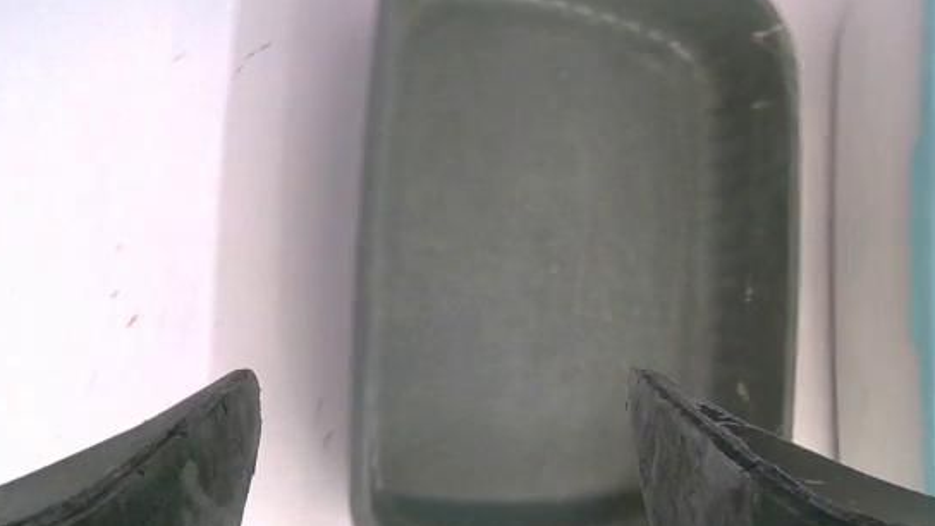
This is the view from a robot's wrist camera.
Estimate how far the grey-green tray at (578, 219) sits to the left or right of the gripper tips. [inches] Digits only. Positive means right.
+3.2
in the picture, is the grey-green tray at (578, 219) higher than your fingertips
yes
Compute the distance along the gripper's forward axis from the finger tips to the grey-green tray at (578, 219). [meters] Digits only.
0.218
